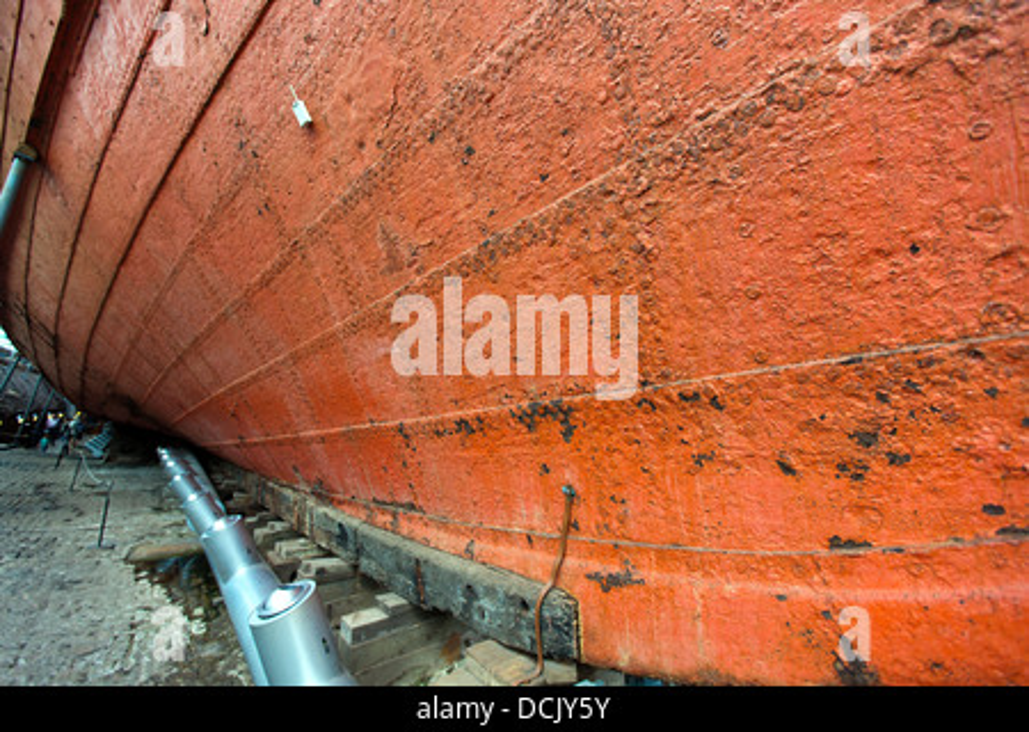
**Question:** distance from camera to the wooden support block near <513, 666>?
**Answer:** About 1.81 m.

